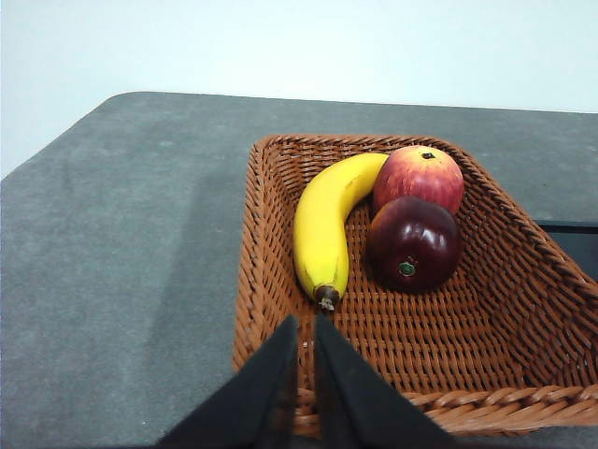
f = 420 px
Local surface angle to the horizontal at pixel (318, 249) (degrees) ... 7
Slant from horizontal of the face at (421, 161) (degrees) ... 10
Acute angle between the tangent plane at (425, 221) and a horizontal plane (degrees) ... 23
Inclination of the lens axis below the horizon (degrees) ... 33
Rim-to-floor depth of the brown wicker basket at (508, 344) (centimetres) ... 5.3
